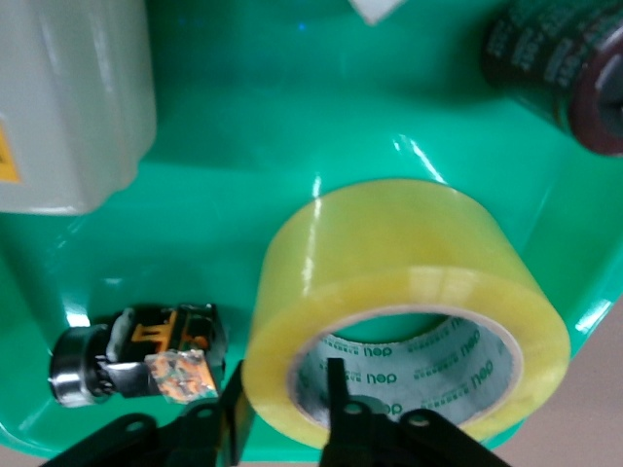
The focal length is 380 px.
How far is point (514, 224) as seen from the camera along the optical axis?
0.150 m

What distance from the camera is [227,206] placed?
144 millimetres

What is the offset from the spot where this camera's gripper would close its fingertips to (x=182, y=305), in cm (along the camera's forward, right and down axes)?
(0.8, -5.0, -3.1)

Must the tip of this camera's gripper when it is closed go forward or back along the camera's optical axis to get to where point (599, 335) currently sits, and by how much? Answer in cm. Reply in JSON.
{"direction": "forward", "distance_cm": 2.7}

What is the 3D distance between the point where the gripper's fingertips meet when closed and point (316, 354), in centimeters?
1.6

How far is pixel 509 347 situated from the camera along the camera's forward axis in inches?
4.63

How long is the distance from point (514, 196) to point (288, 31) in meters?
0.100

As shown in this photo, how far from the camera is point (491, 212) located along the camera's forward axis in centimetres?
14.7

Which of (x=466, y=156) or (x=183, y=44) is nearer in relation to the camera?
(x=183, y=44)

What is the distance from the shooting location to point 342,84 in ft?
0.390

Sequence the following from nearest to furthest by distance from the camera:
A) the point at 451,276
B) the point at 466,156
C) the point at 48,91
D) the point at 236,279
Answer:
the point at 48,91 → the point at 451,276 → the point at 466,156 → the point at 236,279

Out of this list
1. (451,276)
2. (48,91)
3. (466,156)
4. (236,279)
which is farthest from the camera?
(236,279)

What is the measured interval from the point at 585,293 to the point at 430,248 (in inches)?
3.16

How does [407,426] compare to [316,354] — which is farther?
[316,354]

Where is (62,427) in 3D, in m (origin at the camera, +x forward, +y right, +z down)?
(0.194, -0.130, 0.098)

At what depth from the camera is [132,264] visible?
0.160 m

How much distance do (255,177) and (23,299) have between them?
0.395 ft

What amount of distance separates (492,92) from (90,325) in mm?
198

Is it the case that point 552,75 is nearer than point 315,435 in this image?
Yes

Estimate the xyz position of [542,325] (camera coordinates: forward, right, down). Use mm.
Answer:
(110, 67, 26)

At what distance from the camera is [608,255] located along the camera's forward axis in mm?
129

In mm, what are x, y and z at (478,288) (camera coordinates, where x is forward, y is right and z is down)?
(99, 43, 13)

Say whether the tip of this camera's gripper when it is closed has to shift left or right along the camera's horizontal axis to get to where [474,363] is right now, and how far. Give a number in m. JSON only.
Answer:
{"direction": "right", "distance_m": 0.075}

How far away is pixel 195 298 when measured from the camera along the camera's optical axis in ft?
0.564

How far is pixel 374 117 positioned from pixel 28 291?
0.537ft

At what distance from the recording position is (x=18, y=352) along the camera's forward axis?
17.1cm

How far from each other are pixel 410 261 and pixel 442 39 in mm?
68
